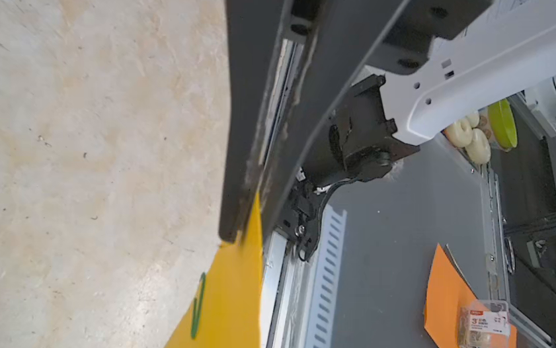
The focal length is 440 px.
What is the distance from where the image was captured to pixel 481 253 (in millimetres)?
845

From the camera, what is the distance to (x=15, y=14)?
0.35 metres

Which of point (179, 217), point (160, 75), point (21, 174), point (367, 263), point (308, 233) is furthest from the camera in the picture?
point (367, 263)

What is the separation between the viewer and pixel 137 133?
1.317 feet

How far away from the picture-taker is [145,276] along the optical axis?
0.37 metres

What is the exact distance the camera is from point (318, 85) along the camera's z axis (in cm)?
11.2

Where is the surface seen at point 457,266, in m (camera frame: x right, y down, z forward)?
(0.284, 0.139, 0.752)

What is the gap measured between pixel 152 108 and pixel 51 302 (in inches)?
7.41

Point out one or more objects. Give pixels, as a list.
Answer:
- green paperclip (198, 305)

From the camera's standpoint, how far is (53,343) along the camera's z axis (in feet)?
1.00

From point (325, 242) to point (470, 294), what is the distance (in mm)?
346

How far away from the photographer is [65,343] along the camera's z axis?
311 millimetres

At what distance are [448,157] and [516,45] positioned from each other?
0.53m

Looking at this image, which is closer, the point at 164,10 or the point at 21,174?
the point at 21,174

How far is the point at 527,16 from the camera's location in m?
0.35

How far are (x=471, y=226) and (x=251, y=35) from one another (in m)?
0.83

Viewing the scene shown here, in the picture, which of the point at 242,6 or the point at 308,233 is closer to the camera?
the point at 242,6

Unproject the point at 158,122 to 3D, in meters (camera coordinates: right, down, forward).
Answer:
(-0.118, -0.046, 0.422)
